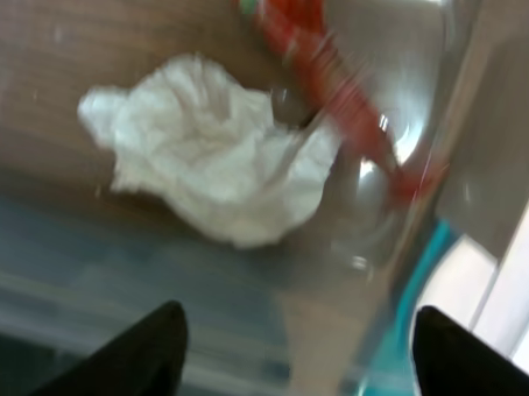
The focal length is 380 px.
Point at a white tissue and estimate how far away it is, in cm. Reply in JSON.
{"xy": [237, 170], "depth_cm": 16.6}
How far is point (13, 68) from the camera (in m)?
0.205
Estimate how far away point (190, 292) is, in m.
0.226
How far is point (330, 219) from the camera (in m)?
0.212
